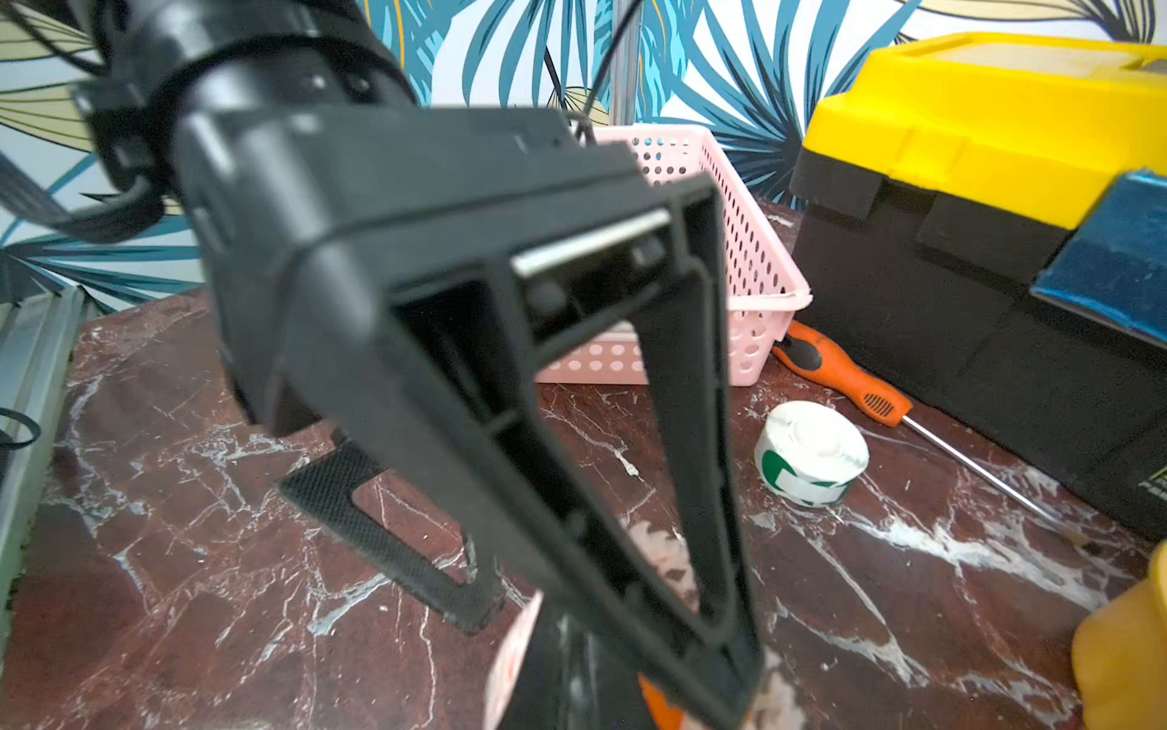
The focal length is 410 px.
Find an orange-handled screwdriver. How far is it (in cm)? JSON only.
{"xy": [808, 353], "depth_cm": 29.5}
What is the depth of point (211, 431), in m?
0.29
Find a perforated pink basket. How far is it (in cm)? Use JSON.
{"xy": [755, 262], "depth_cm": 31.3}
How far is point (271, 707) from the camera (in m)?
0.18
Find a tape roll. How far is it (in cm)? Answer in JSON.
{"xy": [812, 454], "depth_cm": 23.5}
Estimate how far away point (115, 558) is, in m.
0.23
